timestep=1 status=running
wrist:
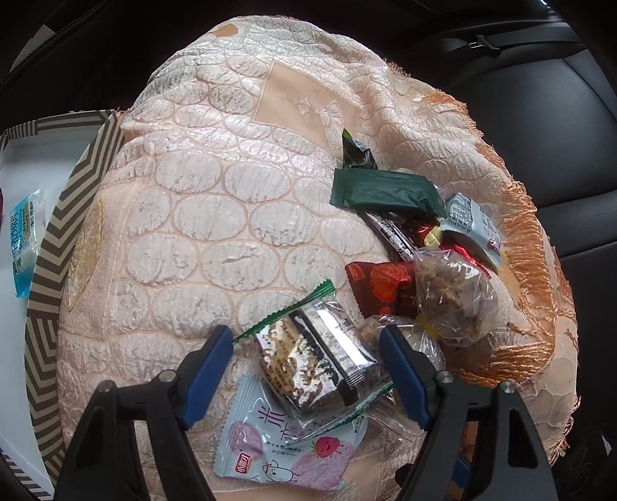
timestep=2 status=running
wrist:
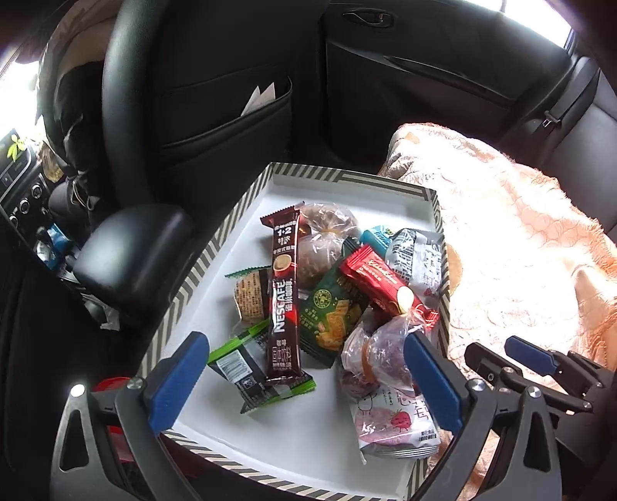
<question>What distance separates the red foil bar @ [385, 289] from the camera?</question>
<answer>The camera is 6.5 in from the red foil bar @ [385, 289].</answer>
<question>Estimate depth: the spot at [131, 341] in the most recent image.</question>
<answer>I'd say 8.3 in.</answer>
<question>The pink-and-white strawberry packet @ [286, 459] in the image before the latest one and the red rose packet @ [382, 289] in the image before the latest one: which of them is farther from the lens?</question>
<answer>That would be the red rose packet.</answer>
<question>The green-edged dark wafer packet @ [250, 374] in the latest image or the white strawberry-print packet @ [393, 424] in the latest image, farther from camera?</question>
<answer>The green-edged dark wafer packet is more distant.</answer>
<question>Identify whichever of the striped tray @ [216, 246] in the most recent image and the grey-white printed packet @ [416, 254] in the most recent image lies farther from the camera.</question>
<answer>I'd go with the striped tray.</answer>
